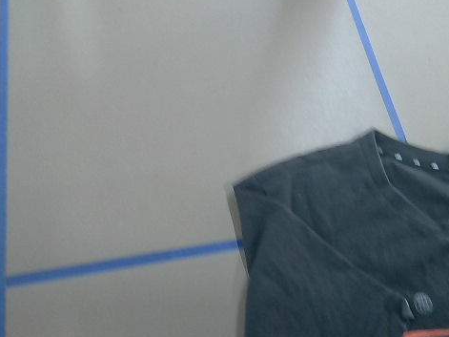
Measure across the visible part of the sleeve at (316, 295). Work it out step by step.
Real span ≈ 13.7 cm
Opposite edges: (247, 298), (397, 293)
Span in the image = √((397 − 247)² + (298 − 293)²) = 150 px
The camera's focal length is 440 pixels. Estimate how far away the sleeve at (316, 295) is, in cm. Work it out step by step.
Depth = focal length × real span / span in the image = 440 × 13.7 / 150 = 40.2 cm
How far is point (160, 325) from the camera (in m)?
0.373
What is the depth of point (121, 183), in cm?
41.7
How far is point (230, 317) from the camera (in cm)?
38.4
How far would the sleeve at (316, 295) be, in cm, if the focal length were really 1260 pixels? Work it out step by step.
Depth = focal length × real span / span in the image = 1260 × 13.7 / 150 = 115.1 cm
